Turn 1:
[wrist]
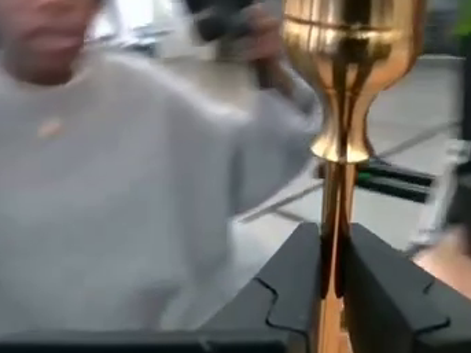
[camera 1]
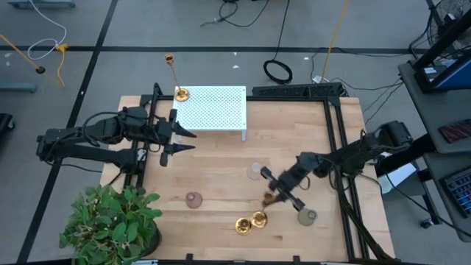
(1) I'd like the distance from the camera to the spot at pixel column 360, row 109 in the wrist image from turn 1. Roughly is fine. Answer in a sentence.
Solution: The distance between the lens and the spot at pixel column 360, row 109 in the wrist image from turn 1 is 3 inches.
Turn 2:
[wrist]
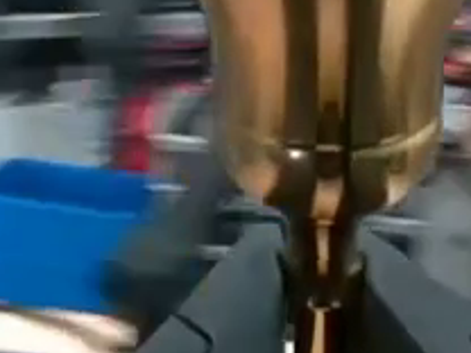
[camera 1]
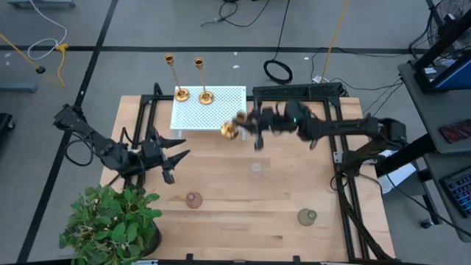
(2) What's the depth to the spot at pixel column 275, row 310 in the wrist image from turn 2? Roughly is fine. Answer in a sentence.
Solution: The spot at pixel column 275, row 310 in the wrist image from turn 2 is at a depth of 3 inches.
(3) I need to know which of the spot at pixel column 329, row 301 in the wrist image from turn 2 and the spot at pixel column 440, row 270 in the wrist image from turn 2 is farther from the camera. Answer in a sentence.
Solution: Of the spot at pixel column 329, row 301 in the wrist image from turn 2 and the spot at pixel column 440, row 270 in the wrist image from turn 2, the one farther from the camera is the spot at pixel column 440, row 270 in the wrist image from turn 2.
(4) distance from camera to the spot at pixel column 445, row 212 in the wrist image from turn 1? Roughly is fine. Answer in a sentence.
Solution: The depth at the spot at pixel column 445, row 212 in the wrist image from turn 1 is 22 inches.
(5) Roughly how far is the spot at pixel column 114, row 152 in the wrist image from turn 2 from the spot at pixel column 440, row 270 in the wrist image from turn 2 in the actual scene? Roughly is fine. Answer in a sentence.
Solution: The straight-line distance between the spot at pixel column 114, row 152 in the wrist image from turn 2 and the spot at pixel column 440, row 270 in the wrist image from turn 2 is 58 inches.
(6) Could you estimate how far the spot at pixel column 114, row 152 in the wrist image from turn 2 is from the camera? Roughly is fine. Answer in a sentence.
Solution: In camera coordinates, the spot at pixel column 114, row 152 in the wrist image from turn 2 has a depth of 110 inches.
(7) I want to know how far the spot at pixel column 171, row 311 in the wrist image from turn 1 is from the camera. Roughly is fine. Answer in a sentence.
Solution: Looking through the camera, the spot at pixel column 171, row 311 in the wrist image from turn 1 is about 22 inches away.
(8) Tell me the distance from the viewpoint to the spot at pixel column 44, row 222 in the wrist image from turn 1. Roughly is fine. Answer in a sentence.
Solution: Relative to the camera, the spot at pixel column 44, row 222 in the wrist image from turn 1 sits at a depth of 19 inches.
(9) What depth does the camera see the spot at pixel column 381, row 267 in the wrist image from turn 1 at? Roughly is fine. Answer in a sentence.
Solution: The distance from the camera to the spot at pixel column 381, row 267 in the wrist image from turn 1 is 3 inches.
